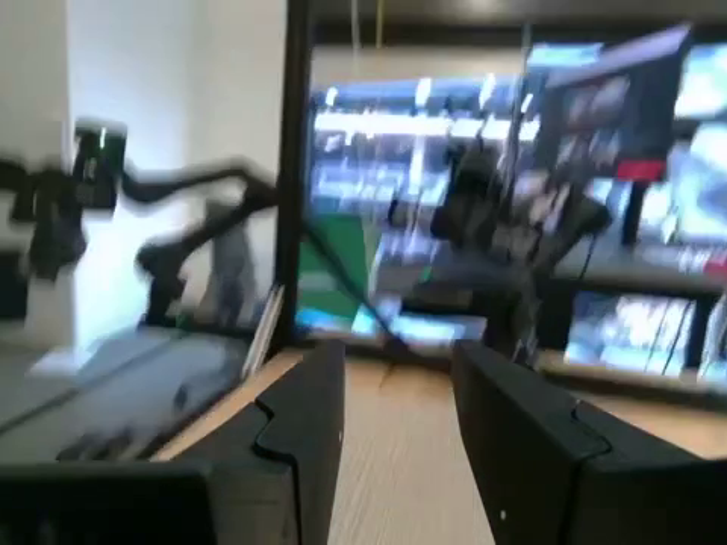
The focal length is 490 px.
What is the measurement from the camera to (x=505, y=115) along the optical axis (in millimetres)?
3424

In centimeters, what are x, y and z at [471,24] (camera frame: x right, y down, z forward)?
(74.8, -171.0, 338.7)

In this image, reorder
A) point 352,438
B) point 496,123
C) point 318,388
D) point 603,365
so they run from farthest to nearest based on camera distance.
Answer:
point 496,123 → point 603,365 → point 352,438 → point 318,388

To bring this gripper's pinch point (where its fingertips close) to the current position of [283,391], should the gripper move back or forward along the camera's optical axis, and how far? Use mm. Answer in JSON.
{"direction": "back", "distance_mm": 31}

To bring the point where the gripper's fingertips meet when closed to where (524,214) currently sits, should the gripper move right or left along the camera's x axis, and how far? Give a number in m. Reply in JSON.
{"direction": "right", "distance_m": 0.182}

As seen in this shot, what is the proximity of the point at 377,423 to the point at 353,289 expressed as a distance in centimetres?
26.6

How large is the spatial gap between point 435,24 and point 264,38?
122.2cm

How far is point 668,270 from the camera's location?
45.35 inches

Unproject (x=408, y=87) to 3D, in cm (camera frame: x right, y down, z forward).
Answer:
(32.5, -134.5, 356.5)

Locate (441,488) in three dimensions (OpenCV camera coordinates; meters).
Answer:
(0.078, 0.217, 0.493)

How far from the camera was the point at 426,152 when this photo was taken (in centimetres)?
358.5

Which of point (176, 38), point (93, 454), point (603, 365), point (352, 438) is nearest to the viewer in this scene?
point (93, 454)

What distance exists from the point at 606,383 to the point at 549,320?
0.300m

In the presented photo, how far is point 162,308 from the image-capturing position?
0.900 m

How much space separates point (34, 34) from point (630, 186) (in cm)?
272.6

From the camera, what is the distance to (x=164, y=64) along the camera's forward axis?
287.3 centimetres

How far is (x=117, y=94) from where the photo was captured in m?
2.645

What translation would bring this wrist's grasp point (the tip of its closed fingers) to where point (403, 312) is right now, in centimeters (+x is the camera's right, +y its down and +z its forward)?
(7.8, 7.0, 97.9)

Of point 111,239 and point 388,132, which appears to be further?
point 388,132

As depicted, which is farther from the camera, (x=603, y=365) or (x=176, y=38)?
(x=176, y=38)

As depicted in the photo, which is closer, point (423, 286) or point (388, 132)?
point (423, 286)

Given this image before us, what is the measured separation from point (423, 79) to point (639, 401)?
3208 millimetres

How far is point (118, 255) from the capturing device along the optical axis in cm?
306.9

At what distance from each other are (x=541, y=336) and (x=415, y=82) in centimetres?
289.8

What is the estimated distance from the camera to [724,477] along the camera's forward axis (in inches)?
1.50

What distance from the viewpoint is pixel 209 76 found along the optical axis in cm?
314.1

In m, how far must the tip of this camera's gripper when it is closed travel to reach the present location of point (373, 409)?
0.572
